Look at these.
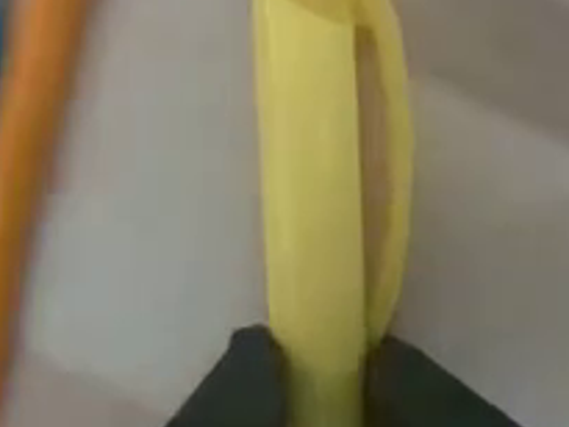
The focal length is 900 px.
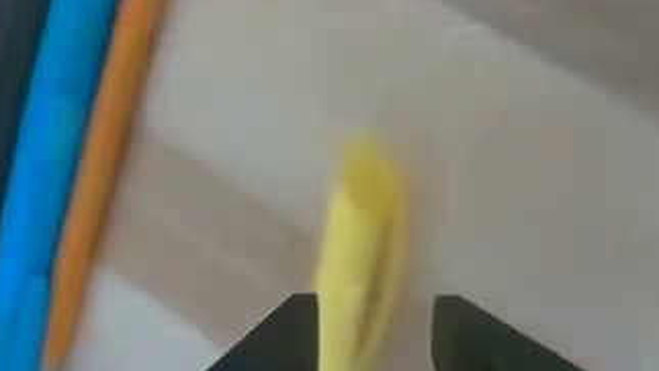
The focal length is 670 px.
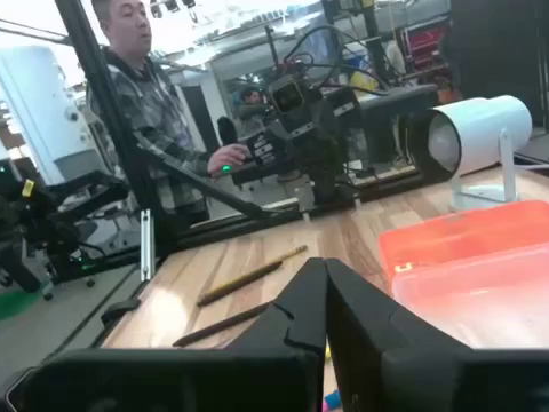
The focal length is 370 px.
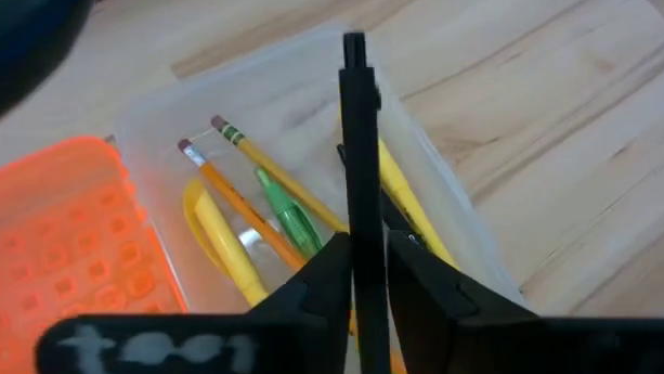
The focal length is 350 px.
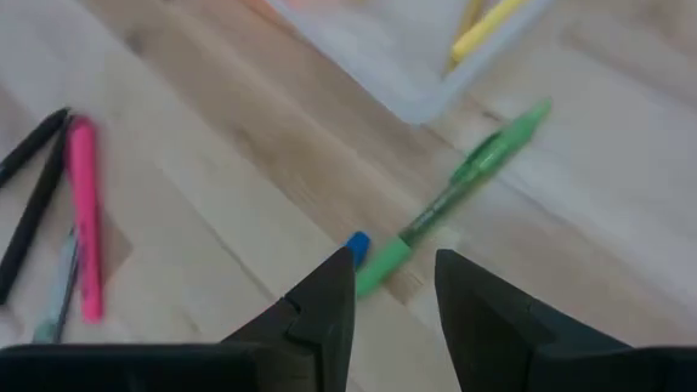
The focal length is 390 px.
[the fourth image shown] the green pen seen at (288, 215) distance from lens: 18.3 cm
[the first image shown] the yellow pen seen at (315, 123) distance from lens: 9.7 cm
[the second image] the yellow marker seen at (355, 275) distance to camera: 13.7 cm
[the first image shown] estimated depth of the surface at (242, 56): 10.6 cm
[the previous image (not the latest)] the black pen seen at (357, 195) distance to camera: 9.3 cm
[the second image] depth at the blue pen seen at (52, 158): 14.7 cm
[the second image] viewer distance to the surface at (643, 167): 12.4 cm
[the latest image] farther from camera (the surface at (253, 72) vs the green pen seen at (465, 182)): the surface at (253, 72)
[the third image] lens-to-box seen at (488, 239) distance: 46.5 cm
